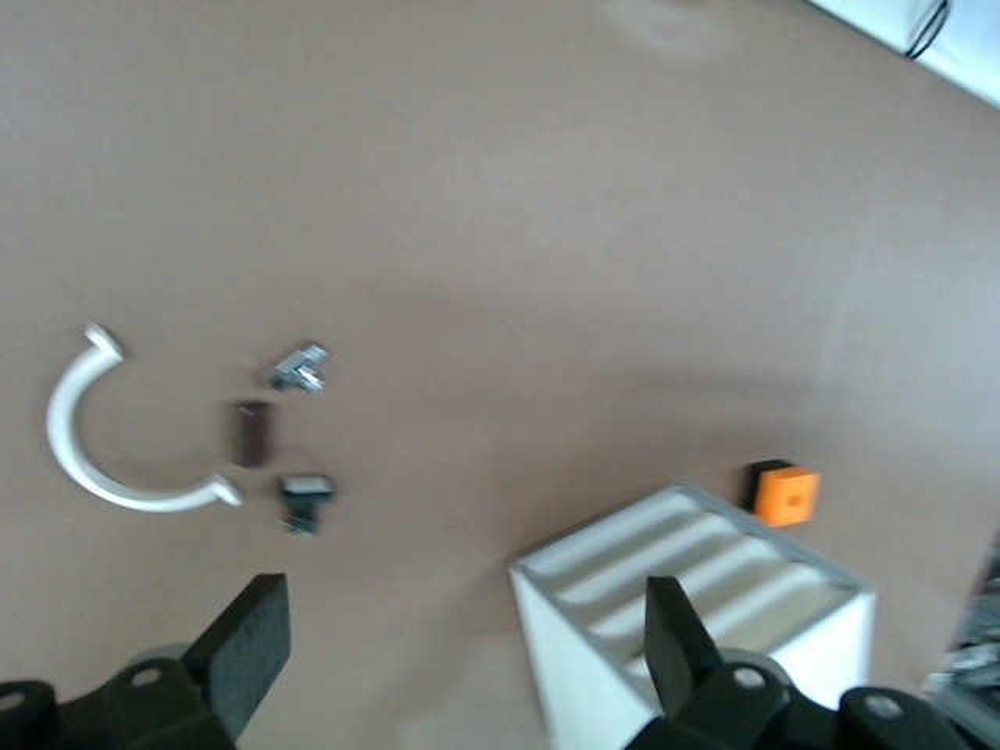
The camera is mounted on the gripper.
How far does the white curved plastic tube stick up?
About 0.018 m.
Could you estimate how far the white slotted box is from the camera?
About 0.719 m.
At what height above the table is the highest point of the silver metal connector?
About 0.016 m.
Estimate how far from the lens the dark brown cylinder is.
About 0.575 m.
